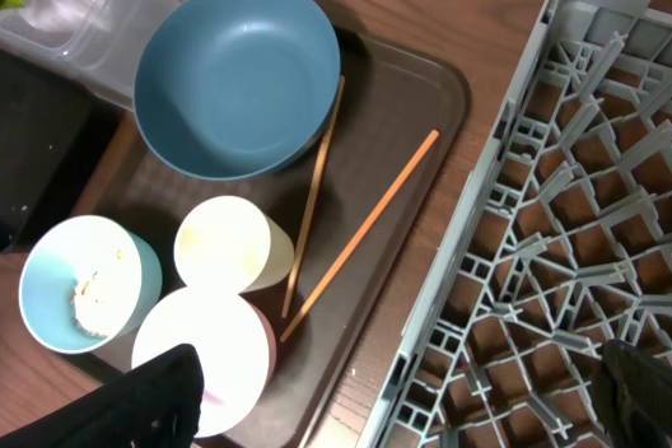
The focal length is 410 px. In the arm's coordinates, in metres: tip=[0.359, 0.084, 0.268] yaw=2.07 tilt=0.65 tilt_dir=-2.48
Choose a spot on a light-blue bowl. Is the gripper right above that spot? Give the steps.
Light-blue bowl: at (80, 246)
Where the gripper would land: (428, 336)
Gap right in the picture ≈ -0.331 m
Gap up in the picture ≈ 0.077 m
Picture right, in the arm's axes = (cos(yaw), sin(yaw)) = (cos(2.07), sin(2.07)) = (-0.479, 0.878)
Picture up, in the arm's axes = (-sin(yaw), cos(yaw)) = (-0.878, -0.479)
Move = gap right × picture right + gap up × picture up = -0.331 × (-0.479, 0.878) + 0.077 × (-0.878, -0.479) = (0.091, -0.328) m
New position = tip + move = (0.359, 0.084) + (0.091, -0.328) = (0.450, -0.244) m
Distance to move = √(0.091² + (-0.328)²) = 0.340 m
Lined up (within 0.02 m)? 0.340 ≥ 0.02, so no
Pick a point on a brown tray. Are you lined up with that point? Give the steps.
Brown tray: at (405, 89)
Where the gripper would land: (428, 336)
Gap right in the picture ≈ -0.022 m
Gap up in the picture ≈ 0.233 m
Picture right, in the arm's axes = (cos(yaw), sin(yaw)) = (cos(2.07), sin(2.07)) = (-0.479, 0.878)
Picture up, in the arm's axes = (-sin(yaw), cos(yaw)) = (-0.878, -0.479)
Move = gap right × picture right + gap up × picture up = -0.022 × (-0.479, 0.878) + 0.233 × (-0.878, -0.479) = (-0.194, -0.131) m
New position = tip + move = (0.359, 0.084) + (-0.194, -0.131) = (0.165, -0.047) m
Distance to move = √((-0.194)² + (-0.131)²) = 0.234 m
Lined up (within 0.02 m)? 0.234 ≥ 0.02, so no
